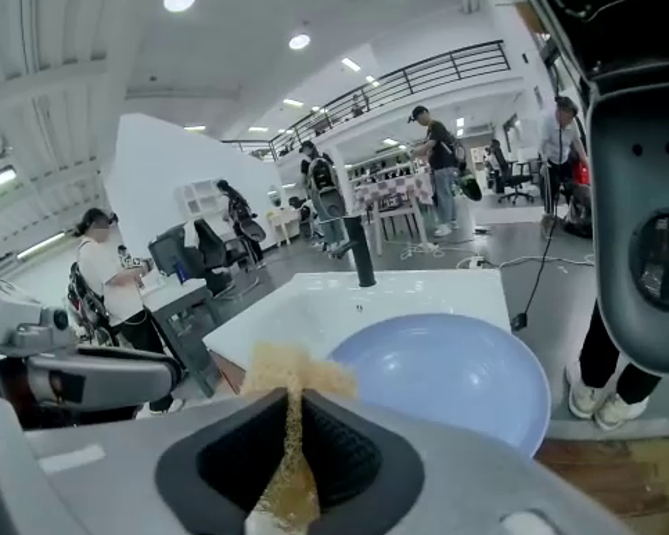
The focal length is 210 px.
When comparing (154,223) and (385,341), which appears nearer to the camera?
(385,341)

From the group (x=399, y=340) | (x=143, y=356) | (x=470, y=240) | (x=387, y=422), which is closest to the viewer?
(x=387, y=422)

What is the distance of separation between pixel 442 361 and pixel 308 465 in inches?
8.29

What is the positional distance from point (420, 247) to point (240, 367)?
86.05 inches

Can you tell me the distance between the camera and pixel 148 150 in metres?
2.253

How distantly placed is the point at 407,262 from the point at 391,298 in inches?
62.94

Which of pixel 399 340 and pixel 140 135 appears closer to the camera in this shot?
pixel 399 340

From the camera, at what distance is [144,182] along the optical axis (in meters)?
2.206

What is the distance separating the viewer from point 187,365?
1.065 metres

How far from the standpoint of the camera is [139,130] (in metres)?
2.081

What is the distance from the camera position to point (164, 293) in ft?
4.109

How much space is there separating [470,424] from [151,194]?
3.710 m

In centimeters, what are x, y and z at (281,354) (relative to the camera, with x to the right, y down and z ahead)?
(-3.0, 5.1, 11.3)

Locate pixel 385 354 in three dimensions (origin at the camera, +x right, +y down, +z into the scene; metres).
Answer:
(0.073, 0.116, 0.273)

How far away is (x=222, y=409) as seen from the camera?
0.065 m

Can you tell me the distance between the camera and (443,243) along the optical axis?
2.163 m

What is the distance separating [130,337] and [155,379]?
151.8cm

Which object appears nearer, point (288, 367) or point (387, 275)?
point (288, 367)

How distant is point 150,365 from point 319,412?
116 mm

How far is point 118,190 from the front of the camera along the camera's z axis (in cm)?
184.1

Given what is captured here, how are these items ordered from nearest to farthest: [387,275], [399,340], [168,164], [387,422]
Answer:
[387,422]
[399,340]
[387,275]
[168,164]

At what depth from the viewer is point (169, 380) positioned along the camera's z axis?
4.01 inches

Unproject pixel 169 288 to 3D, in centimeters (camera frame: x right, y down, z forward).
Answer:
(-127.6, 14.7, 131.6)
